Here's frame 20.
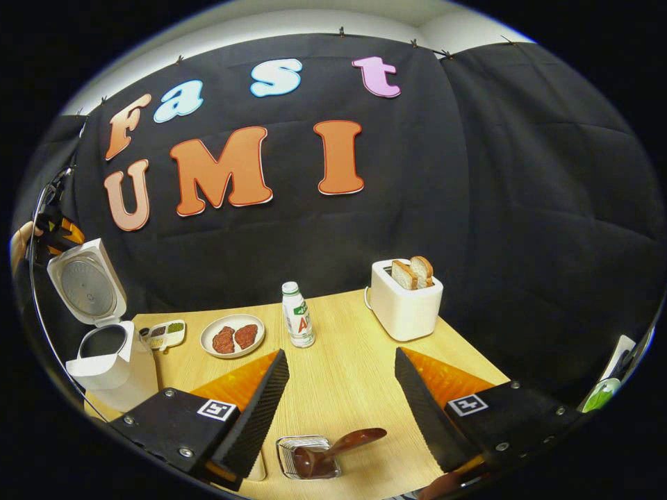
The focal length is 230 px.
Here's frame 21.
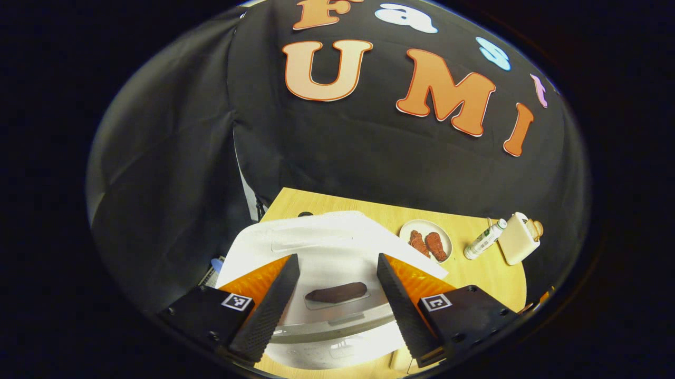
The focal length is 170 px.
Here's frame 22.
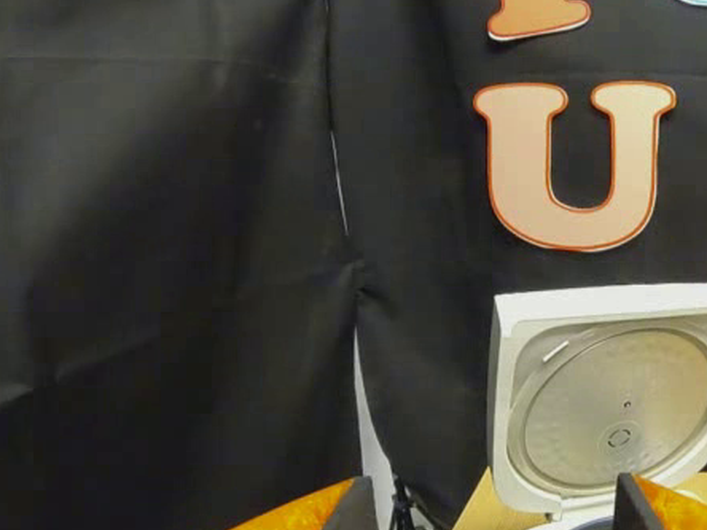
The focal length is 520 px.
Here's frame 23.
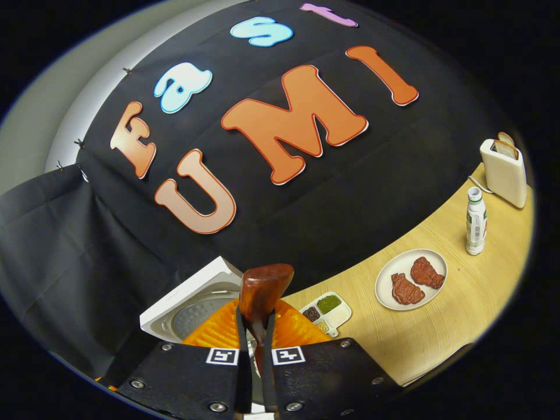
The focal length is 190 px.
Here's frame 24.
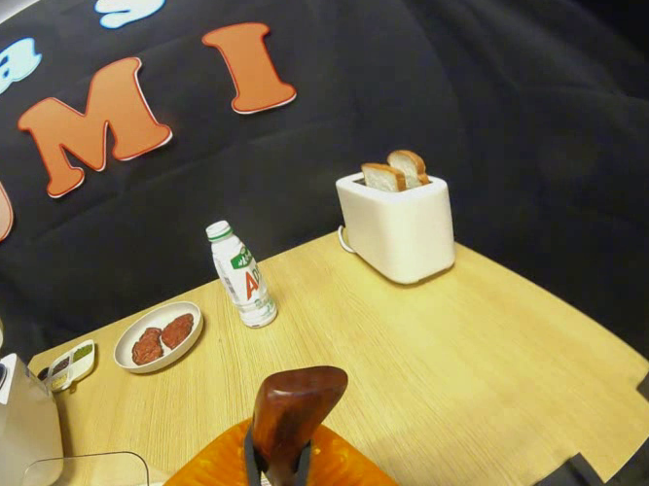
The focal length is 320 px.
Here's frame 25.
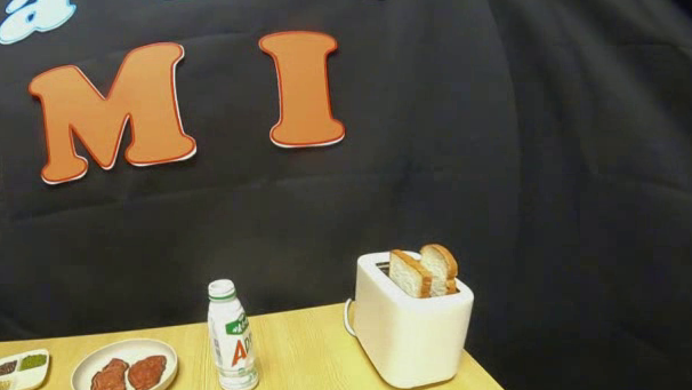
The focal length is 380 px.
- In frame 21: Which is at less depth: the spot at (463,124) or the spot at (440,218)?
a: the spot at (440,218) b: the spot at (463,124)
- b: the spot at (463,124)
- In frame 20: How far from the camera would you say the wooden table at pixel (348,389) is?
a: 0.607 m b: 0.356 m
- b: 0.356 m
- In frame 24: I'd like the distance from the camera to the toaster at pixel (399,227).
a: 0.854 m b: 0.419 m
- b: 0.419 m
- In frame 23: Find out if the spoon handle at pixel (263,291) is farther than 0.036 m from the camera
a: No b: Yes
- b: Yes
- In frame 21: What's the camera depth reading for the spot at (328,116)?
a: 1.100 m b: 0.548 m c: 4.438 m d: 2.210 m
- b: 0.548 m
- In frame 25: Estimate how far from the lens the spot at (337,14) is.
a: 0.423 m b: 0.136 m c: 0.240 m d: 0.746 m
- d: 0.746 m
